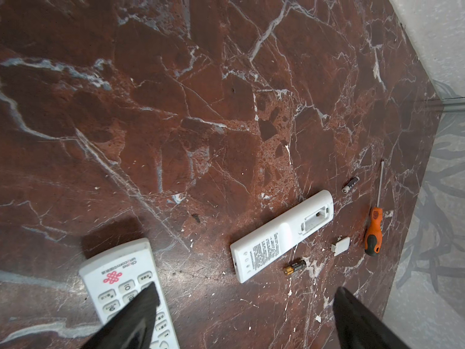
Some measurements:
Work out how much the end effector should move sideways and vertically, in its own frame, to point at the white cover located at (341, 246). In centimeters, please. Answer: Aligning the claw with the white cover located at (341, 246) in the gripper frame takes 18.9 cm to the right and 19.1 cm down.
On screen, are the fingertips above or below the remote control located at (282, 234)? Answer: The fingertips appear below the remote control located at (282, 234) in the camera image.
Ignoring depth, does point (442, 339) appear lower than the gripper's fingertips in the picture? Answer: Yes.
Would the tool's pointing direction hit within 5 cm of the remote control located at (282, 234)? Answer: no
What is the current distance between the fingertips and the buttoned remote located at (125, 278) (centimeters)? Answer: That's about 12.1 cm.
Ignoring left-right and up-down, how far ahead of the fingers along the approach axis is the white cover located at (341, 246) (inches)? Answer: 9.3 in along the approach axis.
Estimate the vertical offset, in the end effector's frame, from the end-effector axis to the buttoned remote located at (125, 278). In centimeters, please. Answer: Move 5.2 cm down.
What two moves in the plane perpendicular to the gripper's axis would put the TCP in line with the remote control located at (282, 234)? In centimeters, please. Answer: The gripper should go 5.3 cm to the right and 9.1 cm down.
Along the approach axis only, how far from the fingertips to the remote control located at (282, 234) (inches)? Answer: 5.9 in along the approach axis.
